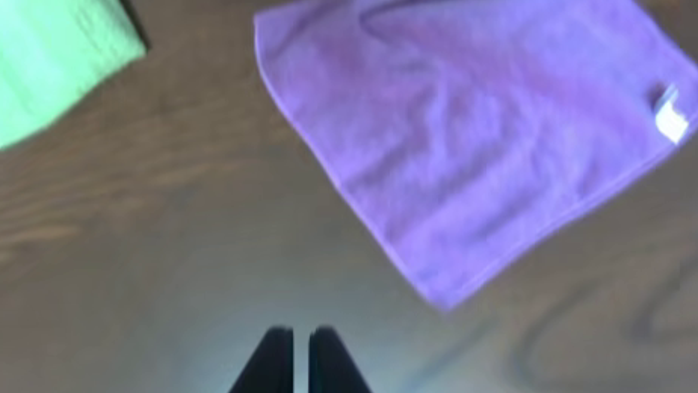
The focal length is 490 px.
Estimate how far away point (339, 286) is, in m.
0.383
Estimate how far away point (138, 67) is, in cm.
42.2
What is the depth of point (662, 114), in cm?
37.7
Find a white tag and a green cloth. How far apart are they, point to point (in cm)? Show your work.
White tag: at (671, 121), depth ≈ 37.8 cm
Green cloth: at (26, 34), depth ≈ 37.3 cm
Offset across the image ≈ 50.2 cm
Depth offset = 37.8 - 37.3 = 0.5 cm
Distance = √(offset across the image² + depth offset²) = √(50.2² + 0.5²) = 50.2 cm
